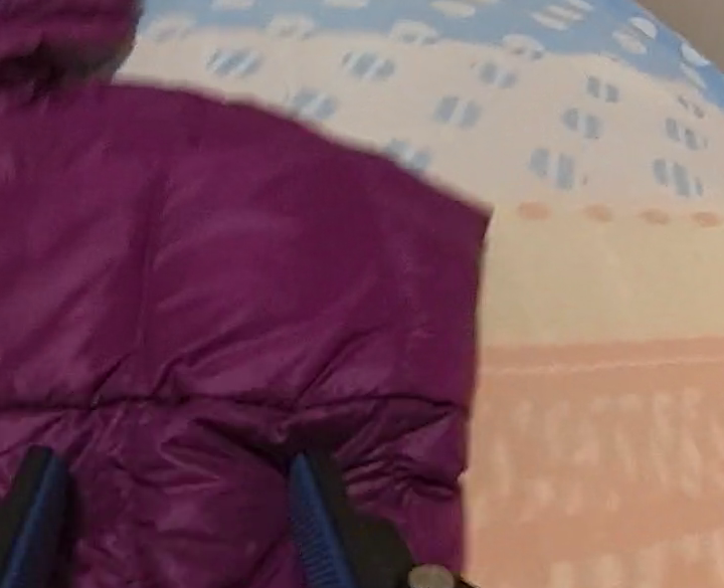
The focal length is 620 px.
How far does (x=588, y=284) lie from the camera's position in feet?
0.71

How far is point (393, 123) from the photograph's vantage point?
0.895 feet

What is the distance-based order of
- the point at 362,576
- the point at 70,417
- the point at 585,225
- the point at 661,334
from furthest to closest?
1. the point at 585,225
2. the point at 661,334
3. the point at 70,417
4. the point at 362,576

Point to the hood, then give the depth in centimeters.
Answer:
[17, 5], 26.8 centimeters

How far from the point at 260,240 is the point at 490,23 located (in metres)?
0.31

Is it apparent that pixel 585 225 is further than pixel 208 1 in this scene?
No

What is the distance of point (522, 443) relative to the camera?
16.5 cm

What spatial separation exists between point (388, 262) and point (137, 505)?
0.275 ft

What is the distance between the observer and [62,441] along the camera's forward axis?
4.49 inches

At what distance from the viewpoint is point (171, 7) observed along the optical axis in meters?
0.35

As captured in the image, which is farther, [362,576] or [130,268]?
[130,268]

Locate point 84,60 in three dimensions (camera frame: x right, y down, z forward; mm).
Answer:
(-123, -112, 254)

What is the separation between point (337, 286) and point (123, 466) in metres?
0.06

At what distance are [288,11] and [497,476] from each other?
12.06 inches

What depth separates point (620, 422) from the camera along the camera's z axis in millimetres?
175

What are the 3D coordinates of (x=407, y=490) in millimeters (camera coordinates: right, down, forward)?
(11, 39, 122)

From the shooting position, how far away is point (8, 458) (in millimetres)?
110

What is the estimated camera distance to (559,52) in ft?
1.22
